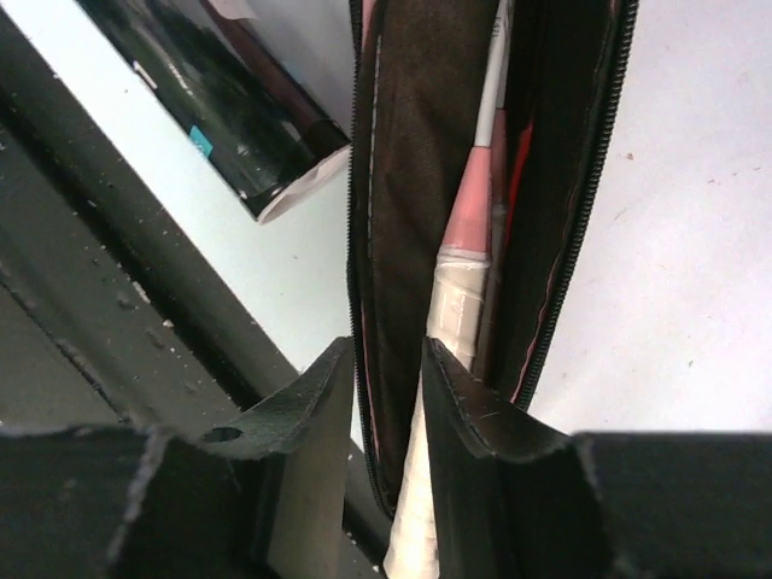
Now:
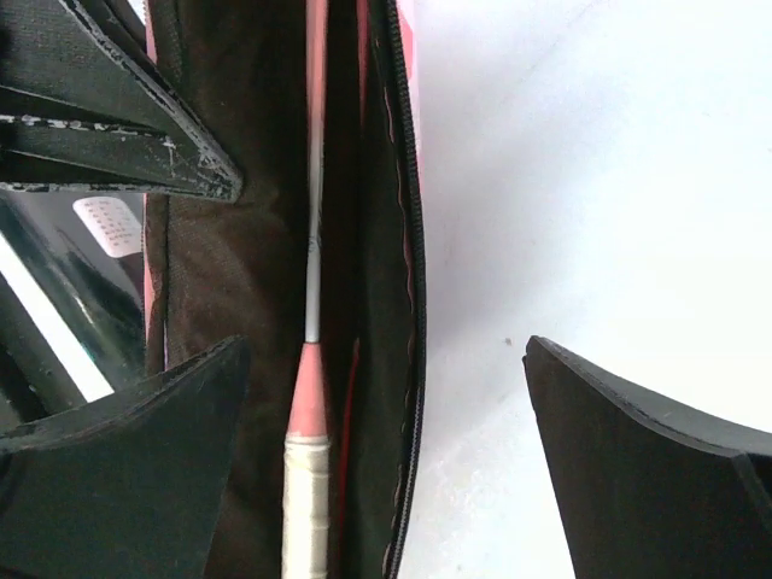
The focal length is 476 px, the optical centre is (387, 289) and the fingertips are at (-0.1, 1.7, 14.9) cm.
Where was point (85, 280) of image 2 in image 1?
[170, 36]
